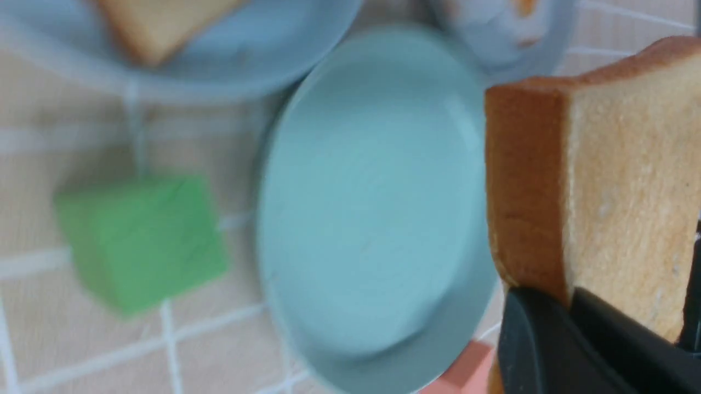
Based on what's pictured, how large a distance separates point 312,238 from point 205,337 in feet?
0.201

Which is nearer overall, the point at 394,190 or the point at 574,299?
the point at 574,299

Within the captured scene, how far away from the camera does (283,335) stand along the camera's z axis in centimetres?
20.6

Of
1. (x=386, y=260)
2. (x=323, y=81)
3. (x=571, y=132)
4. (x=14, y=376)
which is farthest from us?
(x=386, y=260)

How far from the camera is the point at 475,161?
0.305 m

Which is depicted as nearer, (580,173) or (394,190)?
(580,173)

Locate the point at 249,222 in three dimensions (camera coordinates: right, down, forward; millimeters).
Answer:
(-41, 11, 203)

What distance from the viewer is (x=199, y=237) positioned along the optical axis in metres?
0.147

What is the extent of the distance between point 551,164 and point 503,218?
15 mm

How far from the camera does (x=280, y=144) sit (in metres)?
0.203

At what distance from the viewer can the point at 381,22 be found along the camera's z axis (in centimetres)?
25.9

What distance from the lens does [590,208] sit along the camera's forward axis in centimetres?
10.6

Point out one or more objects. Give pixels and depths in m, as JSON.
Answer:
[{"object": "plate", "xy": [372, 207], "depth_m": 0.254}]

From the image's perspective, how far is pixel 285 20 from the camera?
0.210m

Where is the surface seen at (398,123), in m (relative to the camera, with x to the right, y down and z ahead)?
(0.026, -0.040, 0.267)

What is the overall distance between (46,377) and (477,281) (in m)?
0.233

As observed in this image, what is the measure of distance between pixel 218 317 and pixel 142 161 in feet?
0.221

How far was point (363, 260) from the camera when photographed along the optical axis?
0.251m
